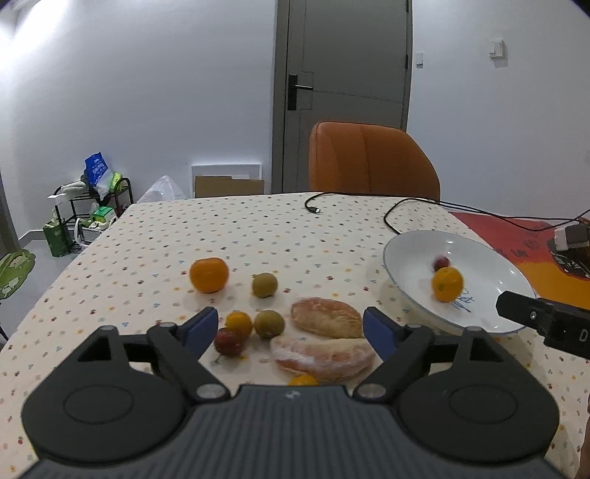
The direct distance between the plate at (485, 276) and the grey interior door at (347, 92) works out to 62 in.
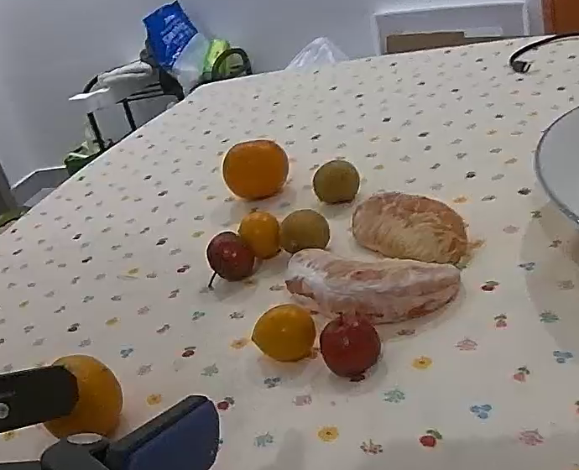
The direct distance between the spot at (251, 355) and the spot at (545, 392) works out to 5 in.
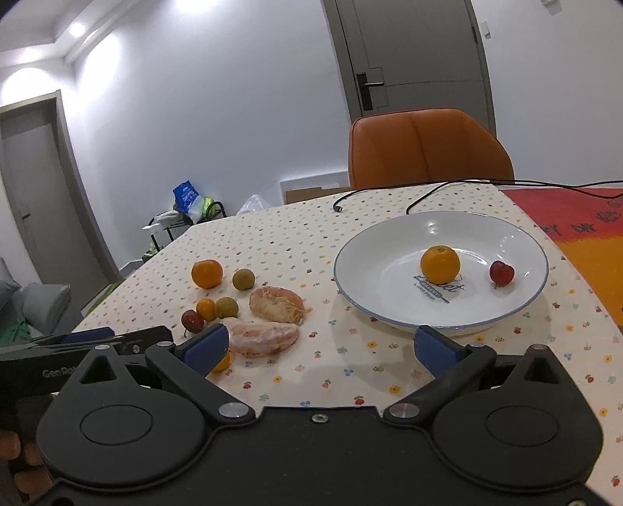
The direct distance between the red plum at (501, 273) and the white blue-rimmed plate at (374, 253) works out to 6 in.
